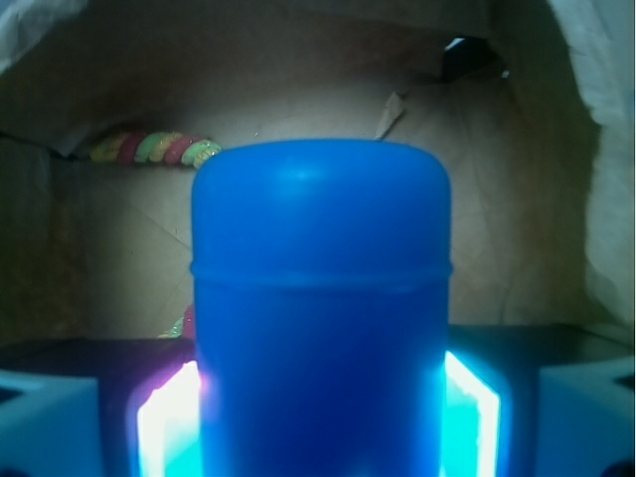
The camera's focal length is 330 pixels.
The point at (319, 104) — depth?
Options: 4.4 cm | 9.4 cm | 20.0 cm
20.0 cm

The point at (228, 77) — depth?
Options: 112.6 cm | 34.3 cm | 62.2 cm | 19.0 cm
19.0 cm

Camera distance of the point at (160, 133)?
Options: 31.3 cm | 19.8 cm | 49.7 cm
19.8 cm

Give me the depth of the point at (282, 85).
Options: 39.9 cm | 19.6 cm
19.6 cm

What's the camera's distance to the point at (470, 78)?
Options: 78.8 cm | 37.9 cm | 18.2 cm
18.2 cm

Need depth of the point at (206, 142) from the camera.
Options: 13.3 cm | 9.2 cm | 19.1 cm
19.1 cm

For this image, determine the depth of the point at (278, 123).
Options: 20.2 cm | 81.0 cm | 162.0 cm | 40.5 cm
20.2 cm

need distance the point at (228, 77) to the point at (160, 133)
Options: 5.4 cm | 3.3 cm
5.4 cm

